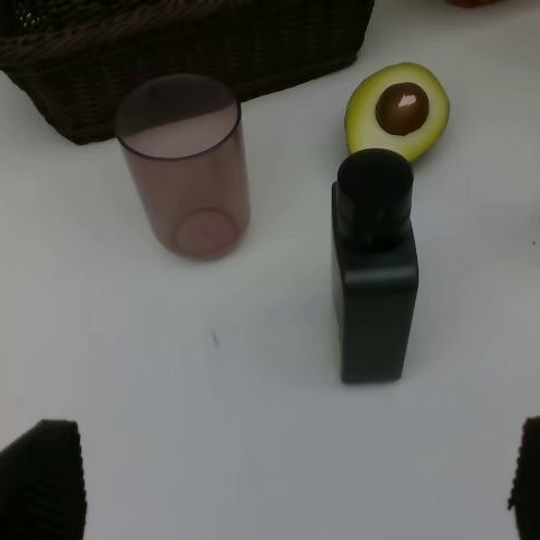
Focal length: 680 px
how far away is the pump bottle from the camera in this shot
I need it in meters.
The picture puts the pump bottle at a depth of 0.294 m.
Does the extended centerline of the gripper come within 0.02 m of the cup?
No
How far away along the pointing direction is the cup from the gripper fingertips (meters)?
The approach-axis offset between the TCP and the cup is 0.239 m.
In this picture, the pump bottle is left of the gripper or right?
The side of the gripper that the pump bottle is on is the right.
